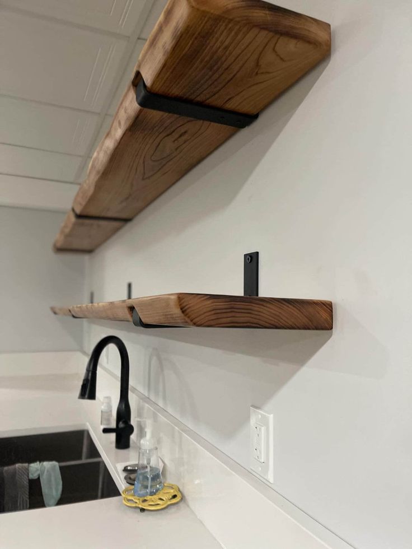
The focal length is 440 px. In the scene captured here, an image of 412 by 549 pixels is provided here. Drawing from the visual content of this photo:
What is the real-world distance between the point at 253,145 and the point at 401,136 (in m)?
0.40

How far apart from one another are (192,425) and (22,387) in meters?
1.87

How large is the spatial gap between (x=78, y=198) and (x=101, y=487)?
0.97 meters

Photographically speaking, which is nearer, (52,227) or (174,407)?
(174,407)

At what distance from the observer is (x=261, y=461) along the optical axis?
833 mm

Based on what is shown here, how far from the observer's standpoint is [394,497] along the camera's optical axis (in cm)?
55

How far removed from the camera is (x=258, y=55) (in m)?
0.68

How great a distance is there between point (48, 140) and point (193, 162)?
1226 millimetres

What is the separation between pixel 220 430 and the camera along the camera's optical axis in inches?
40.0

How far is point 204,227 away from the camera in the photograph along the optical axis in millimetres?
1163

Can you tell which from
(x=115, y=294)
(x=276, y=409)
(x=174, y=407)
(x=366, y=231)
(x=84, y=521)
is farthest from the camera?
(x=115, y=294)

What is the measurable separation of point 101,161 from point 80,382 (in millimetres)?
2020

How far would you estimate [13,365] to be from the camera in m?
3.13

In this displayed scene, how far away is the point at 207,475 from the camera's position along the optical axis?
98cm

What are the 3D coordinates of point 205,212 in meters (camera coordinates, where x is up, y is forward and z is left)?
(0.16, 1.16, 0.00)

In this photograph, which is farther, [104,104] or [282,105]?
[104,104]

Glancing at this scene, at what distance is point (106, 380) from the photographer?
2.10m

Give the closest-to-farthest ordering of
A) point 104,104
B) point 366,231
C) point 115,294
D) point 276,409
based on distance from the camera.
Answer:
point 366,231 < point 276,409 < point 104,104 < point 115,294

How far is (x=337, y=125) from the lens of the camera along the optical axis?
27.1 inches

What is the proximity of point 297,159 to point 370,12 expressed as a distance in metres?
0.24

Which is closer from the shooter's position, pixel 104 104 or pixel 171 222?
pixel 171 222

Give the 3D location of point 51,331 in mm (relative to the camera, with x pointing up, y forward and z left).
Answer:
(-434, 3332, 1170)

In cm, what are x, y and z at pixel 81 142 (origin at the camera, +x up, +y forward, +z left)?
(64, 213, 60)
